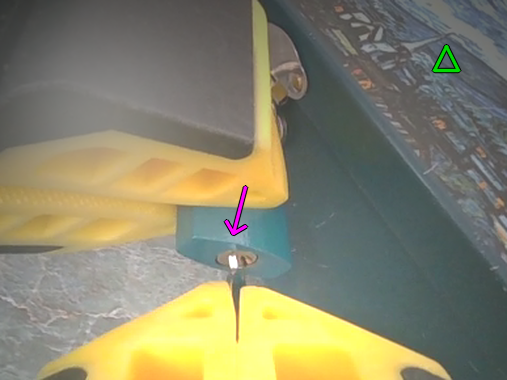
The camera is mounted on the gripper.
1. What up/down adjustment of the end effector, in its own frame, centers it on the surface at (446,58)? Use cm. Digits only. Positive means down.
-3.1
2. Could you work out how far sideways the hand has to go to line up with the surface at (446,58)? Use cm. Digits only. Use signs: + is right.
5.0
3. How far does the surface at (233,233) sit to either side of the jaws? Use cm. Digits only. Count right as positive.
-0.2
